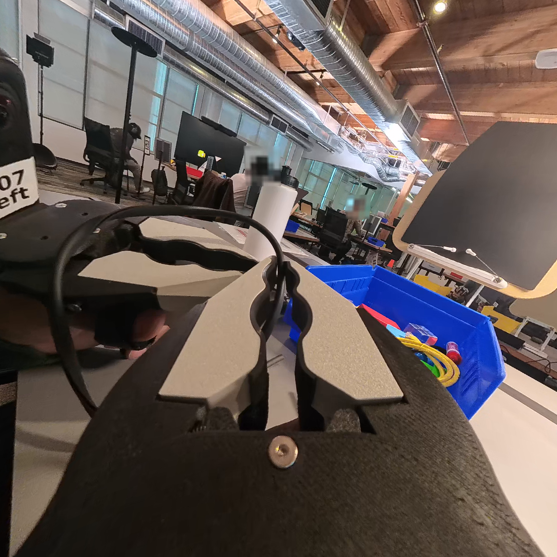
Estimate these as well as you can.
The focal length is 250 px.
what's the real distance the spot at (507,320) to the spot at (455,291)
536 mm
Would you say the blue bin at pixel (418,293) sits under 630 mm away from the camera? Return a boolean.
True
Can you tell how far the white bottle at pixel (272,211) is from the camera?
486 mm
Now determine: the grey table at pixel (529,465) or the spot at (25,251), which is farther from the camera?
The grey table at pixel (529,465)
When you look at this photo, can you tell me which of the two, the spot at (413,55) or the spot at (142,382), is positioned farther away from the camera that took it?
The spot at (413,55)
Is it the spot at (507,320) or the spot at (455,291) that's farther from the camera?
The spot at (455,291)
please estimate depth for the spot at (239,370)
71 mm
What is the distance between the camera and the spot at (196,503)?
43 mm
